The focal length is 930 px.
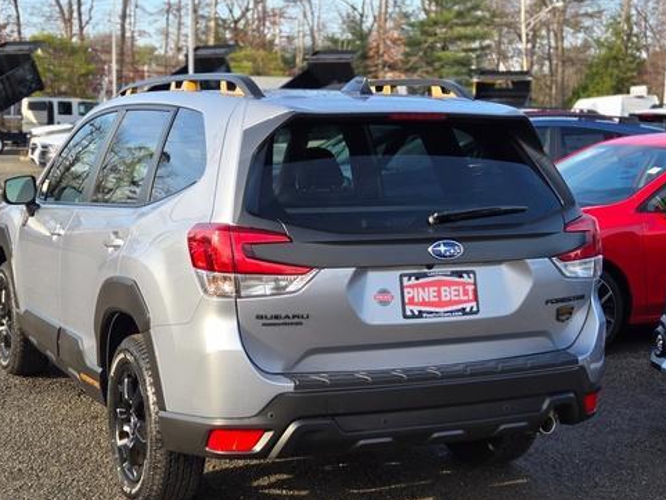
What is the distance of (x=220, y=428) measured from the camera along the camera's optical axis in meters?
3.31

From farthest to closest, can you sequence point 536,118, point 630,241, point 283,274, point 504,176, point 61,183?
point 536,118
point 630,241
point 61,183
point 504,176
point 283,274

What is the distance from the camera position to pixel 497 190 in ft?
12.4

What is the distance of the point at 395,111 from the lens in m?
3.63

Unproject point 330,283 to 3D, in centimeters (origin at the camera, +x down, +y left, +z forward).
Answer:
(12, 1, 331)

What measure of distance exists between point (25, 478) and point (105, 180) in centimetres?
145

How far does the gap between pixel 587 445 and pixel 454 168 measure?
193 cm

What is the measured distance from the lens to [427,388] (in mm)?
3405

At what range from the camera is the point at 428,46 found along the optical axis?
187 feet

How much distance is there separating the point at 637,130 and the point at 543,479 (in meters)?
7.49

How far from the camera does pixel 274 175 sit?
345 cm

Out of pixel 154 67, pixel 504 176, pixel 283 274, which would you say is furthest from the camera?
pixel 154 67

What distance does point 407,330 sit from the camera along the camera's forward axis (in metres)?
3.43

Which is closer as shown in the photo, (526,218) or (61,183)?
(526,218)

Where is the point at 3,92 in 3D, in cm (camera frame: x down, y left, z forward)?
(-604, 1261, 3565)

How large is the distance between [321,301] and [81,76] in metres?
54.3

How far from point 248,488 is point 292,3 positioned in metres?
64.9

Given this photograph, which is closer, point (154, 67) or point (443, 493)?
point (443, 493)

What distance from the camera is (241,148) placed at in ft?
11.2

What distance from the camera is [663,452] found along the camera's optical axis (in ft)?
15.8

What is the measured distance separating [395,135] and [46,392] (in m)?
3.08

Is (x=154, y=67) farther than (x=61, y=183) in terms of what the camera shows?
Yes

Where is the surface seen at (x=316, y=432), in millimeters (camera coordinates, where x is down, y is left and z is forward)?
(650, 59, 3302)
